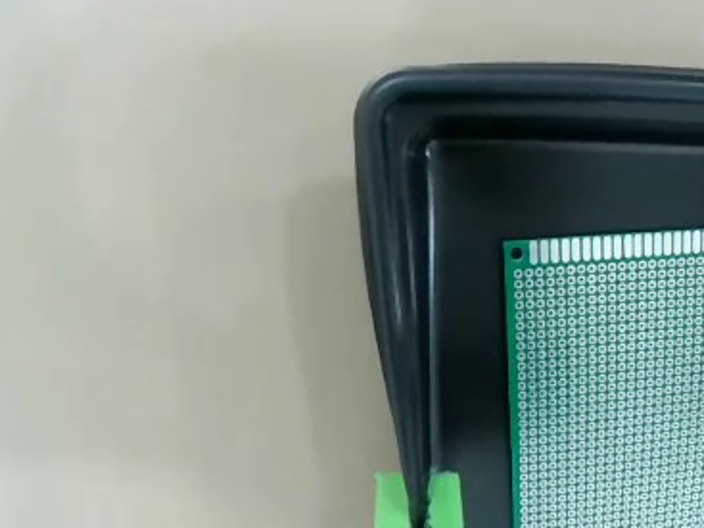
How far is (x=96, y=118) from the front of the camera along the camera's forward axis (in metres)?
0.160

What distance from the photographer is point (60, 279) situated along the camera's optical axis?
168 mm

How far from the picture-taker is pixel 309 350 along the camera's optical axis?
0.167 meters

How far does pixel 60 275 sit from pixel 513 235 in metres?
0.113

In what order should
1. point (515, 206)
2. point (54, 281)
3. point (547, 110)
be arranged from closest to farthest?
point (547, 110) → point (515, 206) → point (54, 281)

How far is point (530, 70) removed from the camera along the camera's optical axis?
0.118 metres

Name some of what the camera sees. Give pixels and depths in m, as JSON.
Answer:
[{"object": "BCB", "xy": [655, 417], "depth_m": 0.159}]

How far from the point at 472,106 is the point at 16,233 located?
120mm

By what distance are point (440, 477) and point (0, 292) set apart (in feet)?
0.404

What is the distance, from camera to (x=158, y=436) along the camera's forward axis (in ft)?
0.573

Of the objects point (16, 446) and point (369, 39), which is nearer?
point (369, 39)

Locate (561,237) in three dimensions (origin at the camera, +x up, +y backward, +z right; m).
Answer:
(0.006, -0.148, 0.046)

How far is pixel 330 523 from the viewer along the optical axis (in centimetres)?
17.6

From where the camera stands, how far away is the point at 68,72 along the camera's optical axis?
158mm

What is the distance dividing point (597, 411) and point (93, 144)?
140mm

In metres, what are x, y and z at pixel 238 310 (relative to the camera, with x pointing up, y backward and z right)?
(-0.011, -0.166, -0.028)

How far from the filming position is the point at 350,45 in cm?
15.2

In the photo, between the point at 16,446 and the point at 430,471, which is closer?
the point at 430,471
